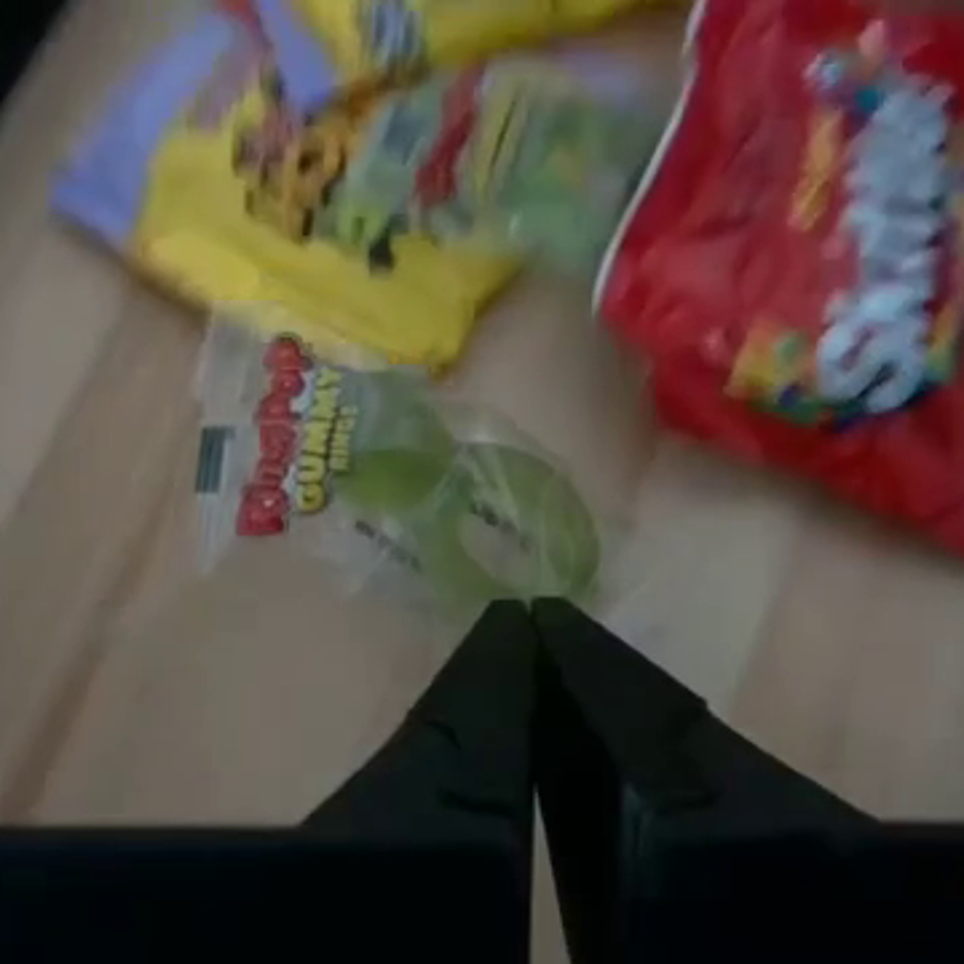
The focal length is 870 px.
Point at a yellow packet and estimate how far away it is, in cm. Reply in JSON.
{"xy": [207, 178], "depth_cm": 14.2}
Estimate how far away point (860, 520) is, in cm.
12.9
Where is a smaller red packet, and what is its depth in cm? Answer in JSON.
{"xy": [826, 269], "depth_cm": 11.8}
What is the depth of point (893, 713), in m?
0.122
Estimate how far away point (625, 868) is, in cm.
6.5
